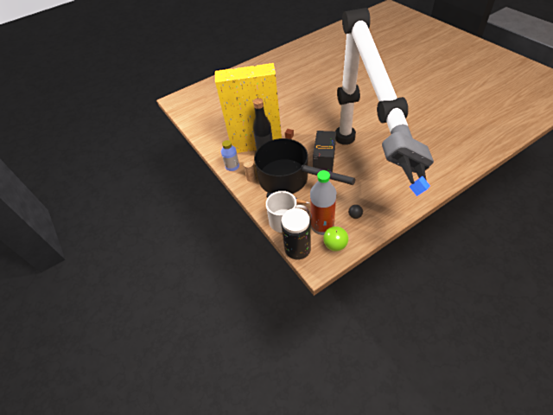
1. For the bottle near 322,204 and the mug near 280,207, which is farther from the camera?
the mug
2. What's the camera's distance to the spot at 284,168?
124.8 cm
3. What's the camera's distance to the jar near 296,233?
92.8 cm
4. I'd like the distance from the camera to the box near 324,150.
117.8 cm
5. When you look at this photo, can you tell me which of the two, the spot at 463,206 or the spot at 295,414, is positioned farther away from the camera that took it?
the spot at 463,206
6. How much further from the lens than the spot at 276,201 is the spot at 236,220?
99.3 cm
